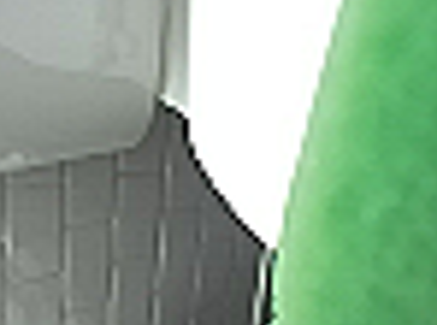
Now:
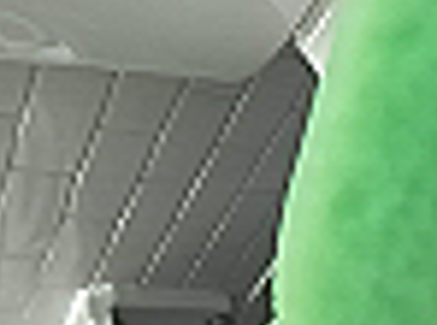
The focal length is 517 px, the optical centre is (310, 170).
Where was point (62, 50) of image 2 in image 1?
[13, 158]
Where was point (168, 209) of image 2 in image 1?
[144, 282]
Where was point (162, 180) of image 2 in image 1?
[130, 257]
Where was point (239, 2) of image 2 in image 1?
[112, 85]
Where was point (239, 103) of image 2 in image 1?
[166, 174]
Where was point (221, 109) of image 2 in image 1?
[153, 185]
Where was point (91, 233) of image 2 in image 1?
[90, 322]
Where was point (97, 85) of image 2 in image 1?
[50, 189]
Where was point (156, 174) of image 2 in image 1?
[123, 254]
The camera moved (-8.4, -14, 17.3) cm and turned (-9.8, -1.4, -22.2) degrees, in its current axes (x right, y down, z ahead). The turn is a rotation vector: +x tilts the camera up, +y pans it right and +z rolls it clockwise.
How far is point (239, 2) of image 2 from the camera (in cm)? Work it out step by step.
Same point in image 1: (112, 85)
Lens distortion: small
With the camera's turn undone = (112, 85) rotated by (9.8, 1.4, 22.2) degrees = (182, -77)
Shift in y = -77 - 2 = -79 px
Pixels from centre = -77 - 170 = -247 px
Depth = (focal length * move down - pixels from centre * move ahead) / shift = (517 * (-14) - (-247) * 17.3) / (-79) = (-7238 - (-4273.1)) / (-79) = -2964.9 / (-79) = 37.5 cm
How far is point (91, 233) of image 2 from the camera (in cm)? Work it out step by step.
Same point in image 1: (90, 322)
Lens distortion: small
With the camera's turn undone = (90, 322) rotated by (9.8, 1.4, 22.2) degrees = (86, 143)
Shift in y = 143 - 233 = -90 px
Pixels from centre = 143 - 170 = -27 px
Depth = (focal length * move down - pixels from centre * move ahead) / shift = (517 * (-14) - (-27) * 17.3) / (-90) = (-7238 - (-467.1)) / (-90) = -6770.9 / (-90) = 75.2 cm
